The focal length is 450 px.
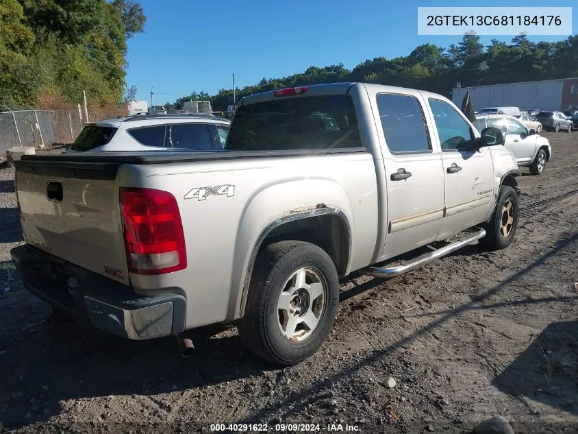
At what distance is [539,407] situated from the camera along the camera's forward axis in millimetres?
2697

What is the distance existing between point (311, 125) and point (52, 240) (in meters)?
2.36

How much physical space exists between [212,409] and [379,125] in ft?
8.44

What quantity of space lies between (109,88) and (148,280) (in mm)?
37127

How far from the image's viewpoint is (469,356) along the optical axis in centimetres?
331

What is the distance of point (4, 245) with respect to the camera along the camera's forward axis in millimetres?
6200

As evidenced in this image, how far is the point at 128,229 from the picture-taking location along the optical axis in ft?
7.96

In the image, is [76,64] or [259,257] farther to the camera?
[76,64]

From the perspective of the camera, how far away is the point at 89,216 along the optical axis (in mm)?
2687

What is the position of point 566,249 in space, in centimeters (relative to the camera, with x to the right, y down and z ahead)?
(353, 42, 570)

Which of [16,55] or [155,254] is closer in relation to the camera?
[155,254]

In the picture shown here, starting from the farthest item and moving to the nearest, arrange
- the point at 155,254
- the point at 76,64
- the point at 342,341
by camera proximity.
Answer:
1. the point at 76,64
2. the point at 342,341
3. the point at 155,254

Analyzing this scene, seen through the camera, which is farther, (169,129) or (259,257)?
(169,129)

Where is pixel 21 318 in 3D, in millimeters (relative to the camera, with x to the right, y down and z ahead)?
(-2422, 918, 4049)

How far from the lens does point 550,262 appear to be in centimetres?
528

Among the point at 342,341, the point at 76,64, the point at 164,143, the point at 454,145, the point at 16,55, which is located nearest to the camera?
the point at 342,341

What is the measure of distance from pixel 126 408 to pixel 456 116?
4.31 m

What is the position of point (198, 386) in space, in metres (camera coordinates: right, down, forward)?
(-0.61, 1.15, 3.03)

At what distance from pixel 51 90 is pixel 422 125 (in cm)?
2461

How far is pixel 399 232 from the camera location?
3.93 m

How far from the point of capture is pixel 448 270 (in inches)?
203

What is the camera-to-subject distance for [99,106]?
3019cm

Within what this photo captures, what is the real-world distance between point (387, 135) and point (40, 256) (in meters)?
2.93
